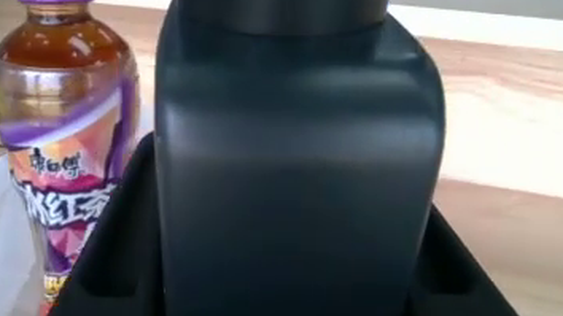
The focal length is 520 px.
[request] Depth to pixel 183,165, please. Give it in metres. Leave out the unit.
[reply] 0.060
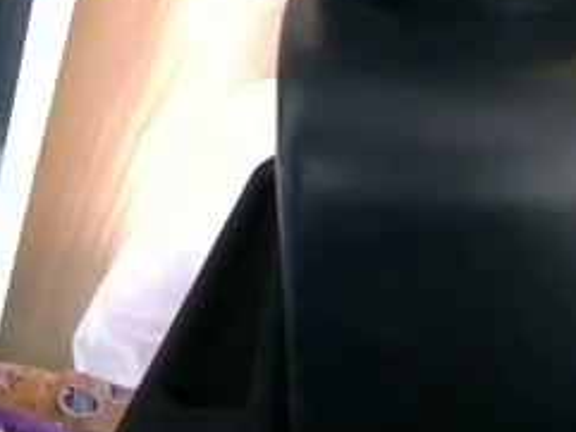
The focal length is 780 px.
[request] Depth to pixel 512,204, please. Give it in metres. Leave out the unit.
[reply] 0.059
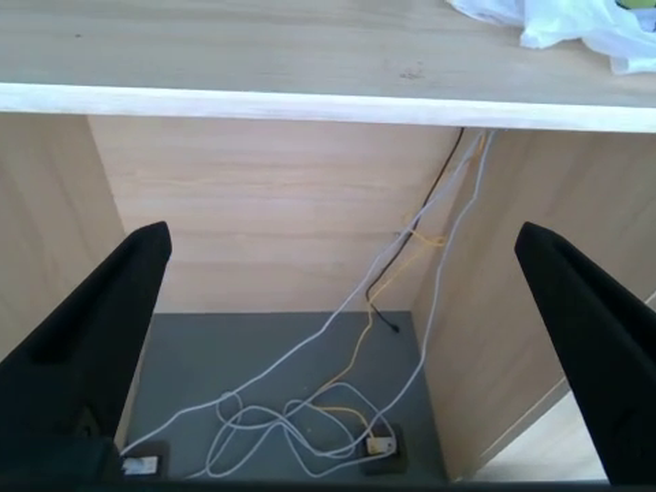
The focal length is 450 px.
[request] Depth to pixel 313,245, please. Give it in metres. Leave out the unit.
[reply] 1.080
